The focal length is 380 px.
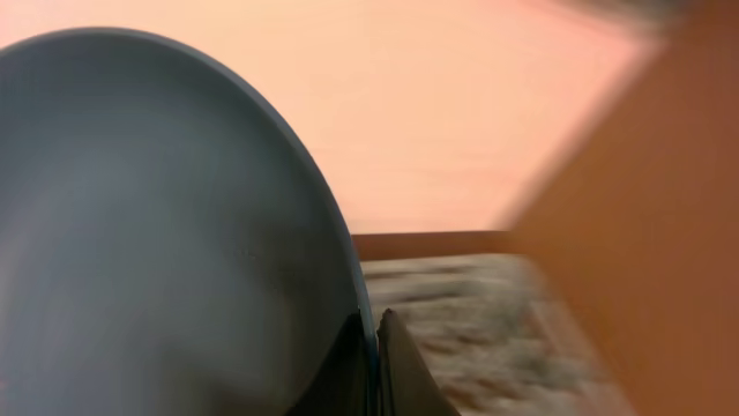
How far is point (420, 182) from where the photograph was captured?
1.661 ft

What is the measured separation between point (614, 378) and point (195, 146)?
0.527 metres

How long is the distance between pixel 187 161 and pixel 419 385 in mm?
137

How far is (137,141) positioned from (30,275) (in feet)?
0.258

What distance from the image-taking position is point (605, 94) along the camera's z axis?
470 mm

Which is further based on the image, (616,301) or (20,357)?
(616,301)

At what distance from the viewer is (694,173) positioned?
0.390 metres

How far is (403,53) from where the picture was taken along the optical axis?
14.16 inches

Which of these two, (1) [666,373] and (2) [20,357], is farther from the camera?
(1) [666,373]

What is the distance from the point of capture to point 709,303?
379 millimetres

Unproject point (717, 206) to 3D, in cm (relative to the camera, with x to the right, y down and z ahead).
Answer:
(35.5, 0.0, 37.5)

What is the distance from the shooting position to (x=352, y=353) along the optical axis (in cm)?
7.6

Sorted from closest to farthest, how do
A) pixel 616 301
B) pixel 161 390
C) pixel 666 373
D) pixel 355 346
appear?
pixel 355 346, pixel 161 390, pixel 666 373, pixel 616 301

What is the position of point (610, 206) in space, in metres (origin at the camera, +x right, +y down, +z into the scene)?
(0.306, 0.000, 0.466)

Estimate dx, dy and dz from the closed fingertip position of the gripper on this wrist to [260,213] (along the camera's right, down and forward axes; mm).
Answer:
(-43, -32, 58)

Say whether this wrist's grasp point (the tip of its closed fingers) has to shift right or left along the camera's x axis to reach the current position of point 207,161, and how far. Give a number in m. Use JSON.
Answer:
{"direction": "left", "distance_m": 0.067}

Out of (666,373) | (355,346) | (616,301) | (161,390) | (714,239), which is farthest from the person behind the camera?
(616,301)

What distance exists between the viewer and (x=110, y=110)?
0.161 m

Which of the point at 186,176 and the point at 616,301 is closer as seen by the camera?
the point at 186,176

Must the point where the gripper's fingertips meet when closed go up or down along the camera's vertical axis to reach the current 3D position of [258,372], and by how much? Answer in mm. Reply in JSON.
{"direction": "down", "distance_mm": 31}

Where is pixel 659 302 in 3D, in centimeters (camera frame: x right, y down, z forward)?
(32.9, 10.7, 41.5)

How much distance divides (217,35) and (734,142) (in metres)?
0.489

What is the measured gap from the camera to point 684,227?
0.398 meters

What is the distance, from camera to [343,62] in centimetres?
34.9

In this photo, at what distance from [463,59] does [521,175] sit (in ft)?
0.792

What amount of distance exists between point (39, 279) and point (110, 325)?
0.138ft

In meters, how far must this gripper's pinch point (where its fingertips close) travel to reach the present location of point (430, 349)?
0.286
